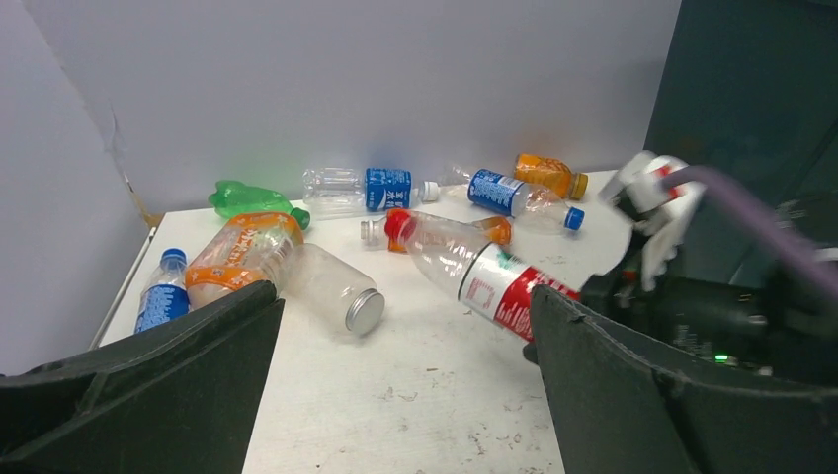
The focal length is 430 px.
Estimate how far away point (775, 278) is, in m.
0.219
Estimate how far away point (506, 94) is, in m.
0.642
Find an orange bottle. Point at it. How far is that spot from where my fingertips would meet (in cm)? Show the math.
Where the fingertips would meet: at (401, 290), depth ≈ 14.9 cm
Orange bottle: at (540, 170), depth ≈ 66.6 cm
Forward = object depth − fingertip depth = 66.6 − 14.9 = 51.7 cm
Right of the fingertips ≈ 19.8 cm
Down from the fingertips ≈ -12.9 cm
Total distance = √(forward² + right² + down²) = √(51.7² + 19.8² + (-12.9)²) = 56.8 cm
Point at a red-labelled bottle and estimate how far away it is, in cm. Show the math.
Position in the image: (481, 276)
Opposite edges: (457, 299), (493, 243)
Span in pixels = √((493 − 457)² + (299 − 243)²) = 67 px
Real span ≈ 6.0 cm
Distance from the camera = focal length × real span / span in pixels = 430 × 6.0 / 67 = 38.5 cm
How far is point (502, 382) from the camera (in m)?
0.456
